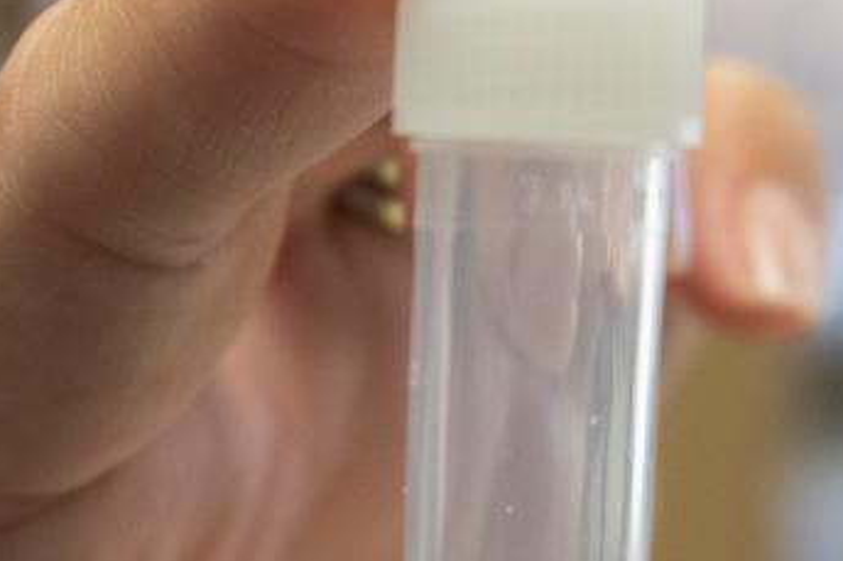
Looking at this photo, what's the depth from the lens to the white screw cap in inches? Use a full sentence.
From the look of it, the white screw cap is 11.6 inches from the camera.
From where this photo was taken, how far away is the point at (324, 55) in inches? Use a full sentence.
The depth of the point at (324, 55) is 12.4 inches.
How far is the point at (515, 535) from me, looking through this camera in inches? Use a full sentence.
The point at (515, 535) has a depth from the camera of 12.0 inches.
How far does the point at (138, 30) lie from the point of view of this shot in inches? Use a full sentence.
Along the camera's viewing axis, the point at (138, 30) is 12.6 inches out.
